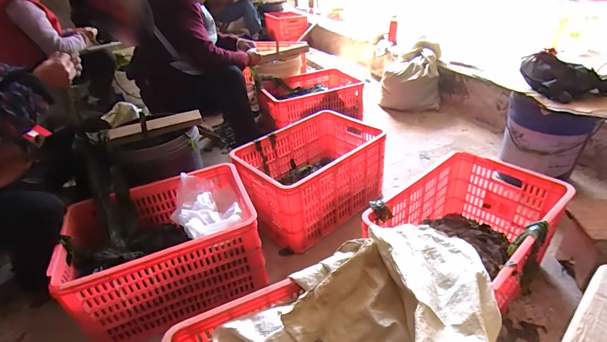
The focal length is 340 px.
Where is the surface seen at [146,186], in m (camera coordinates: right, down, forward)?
(-0.527, 0.054, 1.156)

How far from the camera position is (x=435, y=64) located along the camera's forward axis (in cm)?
233.8

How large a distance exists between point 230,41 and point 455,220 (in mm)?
1500

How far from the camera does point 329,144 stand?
63.98 inches

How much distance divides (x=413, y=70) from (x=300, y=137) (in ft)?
3.797

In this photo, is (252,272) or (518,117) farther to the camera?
(518,117)

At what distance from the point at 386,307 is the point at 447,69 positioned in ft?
6.603

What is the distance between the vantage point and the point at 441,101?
2.358 meters

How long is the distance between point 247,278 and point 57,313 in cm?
65.5

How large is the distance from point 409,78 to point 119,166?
1.824m

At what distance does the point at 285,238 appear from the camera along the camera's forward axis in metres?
1.229

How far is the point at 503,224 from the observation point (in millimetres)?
1178

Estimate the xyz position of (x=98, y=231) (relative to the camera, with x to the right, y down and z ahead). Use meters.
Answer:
(-0.629, 0.185, 1.058)

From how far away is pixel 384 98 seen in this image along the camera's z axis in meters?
2.433

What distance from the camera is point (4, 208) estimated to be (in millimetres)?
934

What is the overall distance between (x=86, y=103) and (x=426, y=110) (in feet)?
7.830

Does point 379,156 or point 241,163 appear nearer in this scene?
point 241,163

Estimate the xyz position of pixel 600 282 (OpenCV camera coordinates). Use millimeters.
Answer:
(482, 180, 538)

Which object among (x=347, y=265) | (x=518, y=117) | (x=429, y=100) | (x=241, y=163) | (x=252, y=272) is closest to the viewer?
(x=347, y=265)

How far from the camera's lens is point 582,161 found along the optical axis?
5.294 ft

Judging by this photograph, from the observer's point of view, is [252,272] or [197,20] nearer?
[252,272]

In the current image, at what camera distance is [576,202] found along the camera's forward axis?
1.020 meters

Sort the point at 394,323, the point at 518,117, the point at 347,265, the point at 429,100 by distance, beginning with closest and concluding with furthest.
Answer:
1. the point at 394,323
2. the point at 347,265
3. the point at 518,117
4. the point at 429,100
